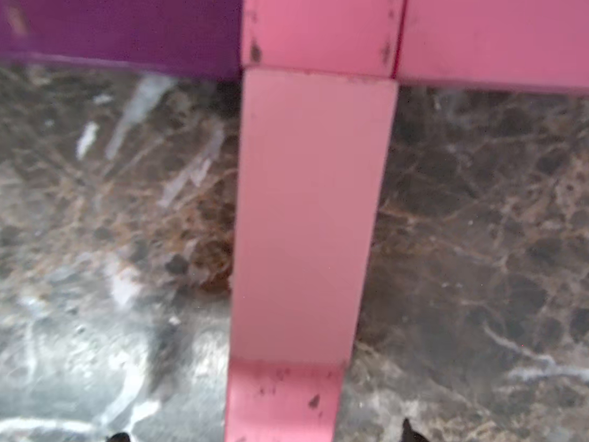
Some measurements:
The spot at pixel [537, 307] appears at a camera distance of 10.6 cm.
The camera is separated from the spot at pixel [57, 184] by 8.3 cm.
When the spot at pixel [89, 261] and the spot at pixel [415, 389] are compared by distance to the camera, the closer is the spot at pixel [89, 261].
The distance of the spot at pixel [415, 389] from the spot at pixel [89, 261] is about 9.9 cm.
